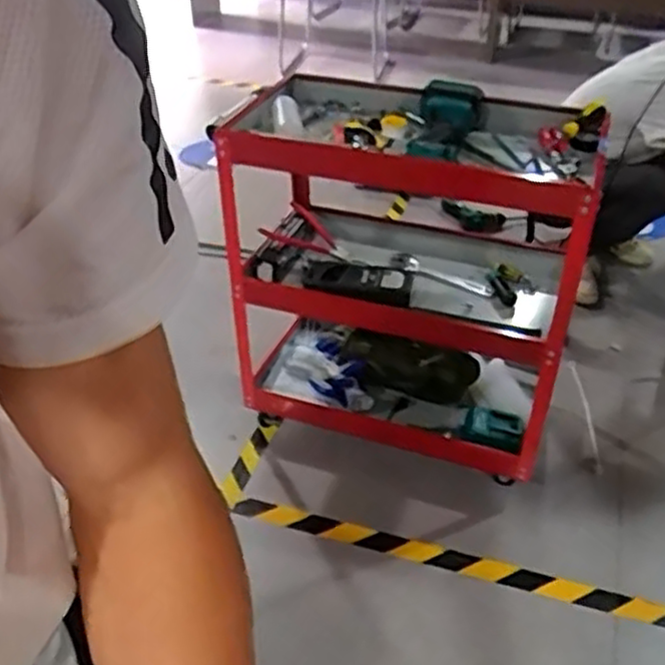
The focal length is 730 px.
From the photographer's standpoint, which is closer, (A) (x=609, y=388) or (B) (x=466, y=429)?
(B) (x=466, y=429)

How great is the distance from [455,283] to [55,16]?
1.34 metres

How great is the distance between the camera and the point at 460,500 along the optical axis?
1.49m

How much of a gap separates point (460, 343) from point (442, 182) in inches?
12.63

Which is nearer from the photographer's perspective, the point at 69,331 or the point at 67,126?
the point at 67,126

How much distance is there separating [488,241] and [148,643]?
1.42 m

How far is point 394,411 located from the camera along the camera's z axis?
65.16 inches

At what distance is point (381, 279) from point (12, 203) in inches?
49.15

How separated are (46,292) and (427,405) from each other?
146.0cm

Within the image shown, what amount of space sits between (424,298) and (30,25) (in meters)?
1.32

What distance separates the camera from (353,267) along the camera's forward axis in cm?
150.1

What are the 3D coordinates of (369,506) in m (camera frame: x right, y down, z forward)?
(0.076, 0.357, 1.498)

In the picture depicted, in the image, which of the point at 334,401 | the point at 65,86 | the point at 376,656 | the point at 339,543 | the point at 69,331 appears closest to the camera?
the point at 65,86

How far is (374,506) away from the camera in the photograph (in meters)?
1.50

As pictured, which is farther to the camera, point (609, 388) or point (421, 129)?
point (609, 388)

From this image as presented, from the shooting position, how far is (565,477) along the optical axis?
1.58m

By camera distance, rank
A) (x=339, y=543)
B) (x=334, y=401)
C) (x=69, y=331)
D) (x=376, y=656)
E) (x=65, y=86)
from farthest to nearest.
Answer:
(x=334, y=401) → (x=339, y=543) → (x=376, y=656) → (x=69, y=331) → (x=65, y=86)

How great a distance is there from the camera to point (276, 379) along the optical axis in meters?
1.69

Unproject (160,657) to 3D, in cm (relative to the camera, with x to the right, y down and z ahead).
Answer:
(-7.5, 14.2, 32.3)

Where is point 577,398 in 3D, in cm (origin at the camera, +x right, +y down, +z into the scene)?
(60.6, 16.2, 177.3)

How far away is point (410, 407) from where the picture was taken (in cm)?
165.0

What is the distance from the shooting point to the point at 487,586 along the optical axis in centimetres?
133.7

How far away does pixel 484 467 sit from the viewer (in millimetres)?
1480
